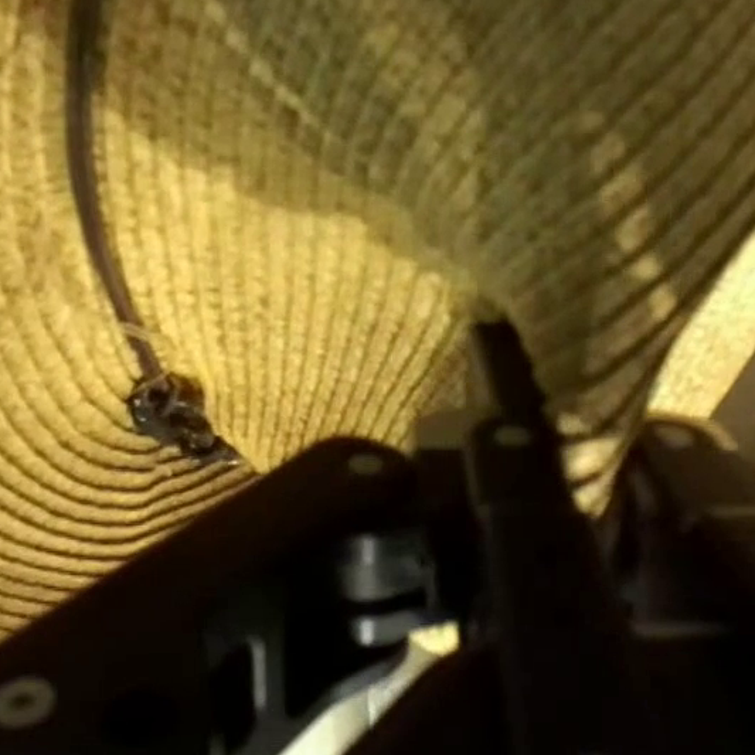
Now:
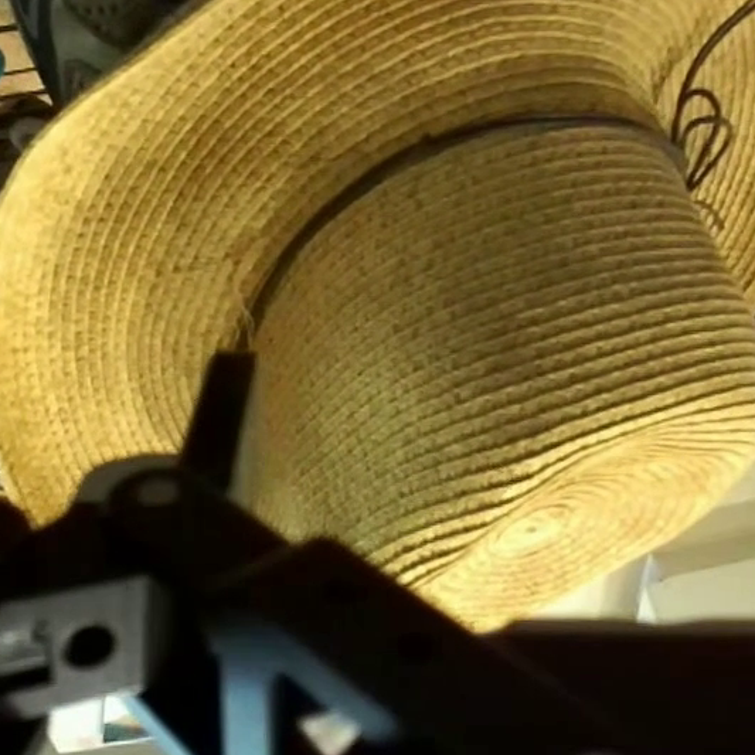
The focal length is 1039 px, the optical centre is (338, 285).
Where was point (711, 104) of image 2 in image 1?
out of view
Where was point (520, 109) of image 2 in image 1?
out of view
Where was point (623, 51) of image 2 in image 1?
out of view
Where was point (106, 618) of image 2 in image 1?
on the gripper
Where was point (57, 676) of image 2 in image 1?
on the gripper
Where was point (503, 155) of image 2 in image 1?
out of view
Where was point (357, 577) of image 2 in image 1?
on the gripper
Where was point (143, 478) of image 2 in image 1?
on the gripper
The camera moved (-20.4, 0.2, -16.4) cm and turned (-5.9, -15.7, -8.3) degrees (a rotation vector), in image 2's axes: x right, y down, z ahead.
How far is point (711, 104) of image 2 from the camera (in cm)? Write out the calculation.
Same point in image 1: out of view, so can't triangulate
Depth ~ 32.8 cm
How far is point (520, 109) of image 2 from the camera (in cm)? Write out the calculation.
Same point in image 1: out of view, so can't triangulate
Depth ~ 27.7 cm
